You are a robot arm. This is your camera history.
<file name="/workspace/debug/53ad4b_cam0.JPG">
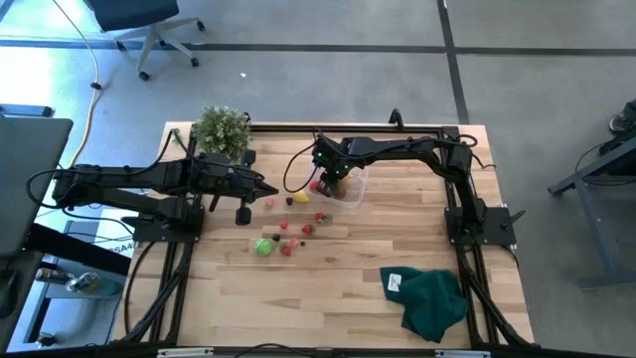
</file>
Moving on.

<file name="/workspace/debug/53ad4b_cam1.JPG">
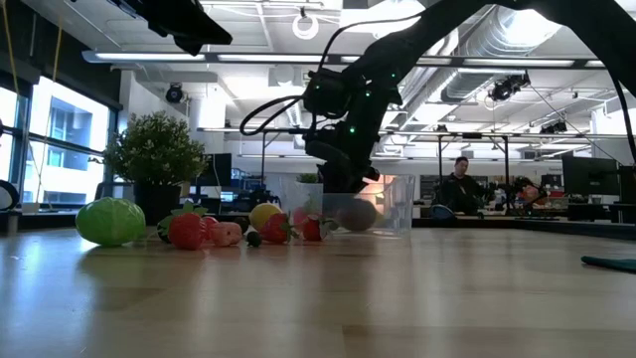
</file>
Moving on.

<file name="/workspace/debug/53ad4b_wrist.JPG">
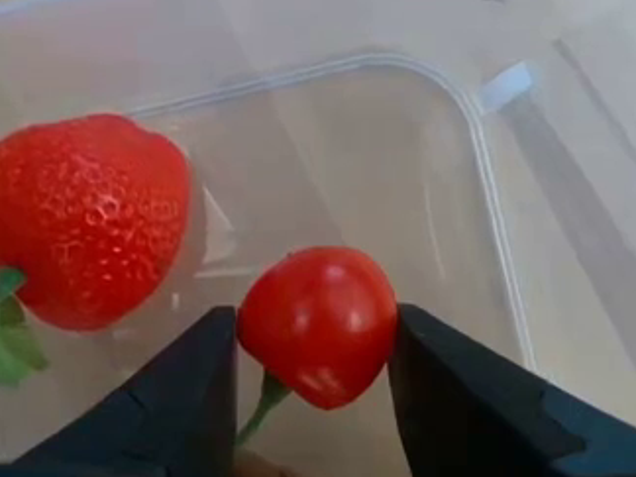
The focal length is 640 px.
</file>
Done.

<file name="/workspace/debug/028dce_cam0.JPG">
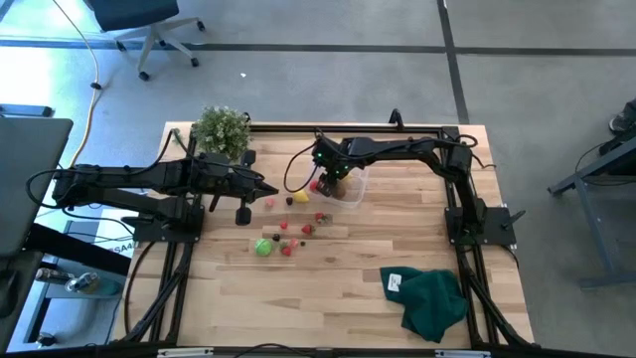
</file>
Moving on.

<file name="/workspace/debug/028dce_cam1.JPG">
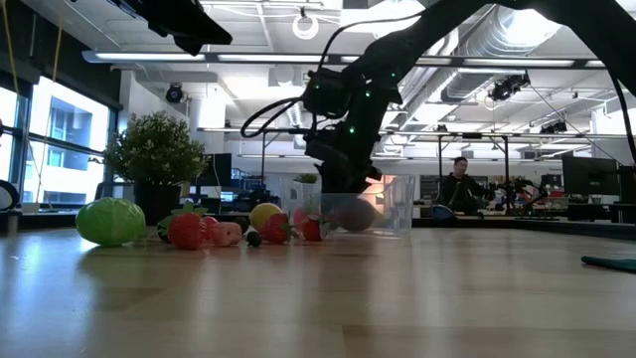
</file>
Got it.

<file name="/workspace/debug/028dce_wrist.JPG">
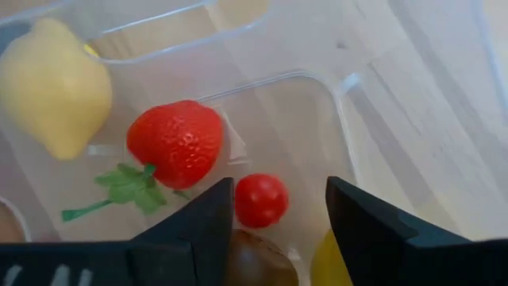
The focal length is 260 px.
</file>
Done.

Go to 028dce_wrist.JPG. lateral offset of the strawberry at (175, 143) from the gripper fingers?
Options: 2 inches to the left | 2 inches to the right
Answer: 2 inches to the left
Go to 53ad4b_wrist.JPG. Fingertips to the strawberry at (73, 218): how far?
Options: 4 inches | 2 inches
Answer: 2 inches
